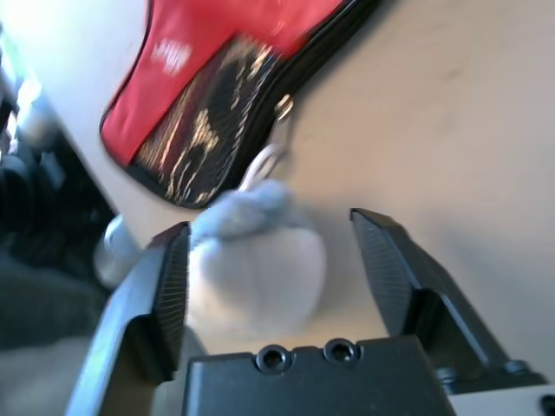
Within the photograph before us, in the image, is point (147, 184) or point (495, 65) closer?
point (495, 65)

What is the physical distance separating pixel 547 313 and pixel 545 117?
3.63 inches

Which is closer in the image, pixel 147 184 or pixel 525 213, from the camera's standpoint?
pixel 525 213

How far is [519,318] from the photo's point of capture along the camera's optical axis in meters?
0.164

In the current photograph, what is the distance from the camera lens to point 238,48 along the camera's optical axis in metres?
0.219

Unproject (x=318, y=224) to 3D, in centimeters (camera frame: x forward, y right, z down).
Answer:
(21.7, 2.9, 1.1)

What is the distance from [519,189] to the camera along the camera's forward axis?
164 millimetres

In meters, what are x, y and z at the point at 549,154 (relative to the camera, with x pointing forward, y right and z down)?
(0.158, 0.129, -0.025)

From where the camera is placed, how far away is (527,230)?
0.162 meters

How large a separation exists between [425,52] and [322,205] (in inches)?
4.06

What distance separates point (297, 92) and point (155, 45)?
118mm

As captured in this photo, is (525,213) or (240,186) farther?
(240,186)

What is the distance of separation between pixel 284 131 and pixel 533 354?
0.594 feet

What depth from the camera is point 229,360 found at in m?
0.064

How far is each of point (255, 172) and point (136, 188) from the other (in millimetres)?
126

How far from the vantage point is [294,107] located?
0.730 feet

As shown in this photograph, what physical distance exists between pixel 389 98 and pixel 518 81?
6.0cm

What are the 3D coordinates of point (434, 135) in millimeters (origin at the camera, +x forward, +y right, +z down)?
(182, 86, -39)

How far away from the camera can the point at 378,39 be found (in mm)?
196

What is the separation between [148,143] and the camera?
0.855ft

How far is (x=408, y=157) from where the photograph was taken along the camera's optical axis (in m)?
0.188
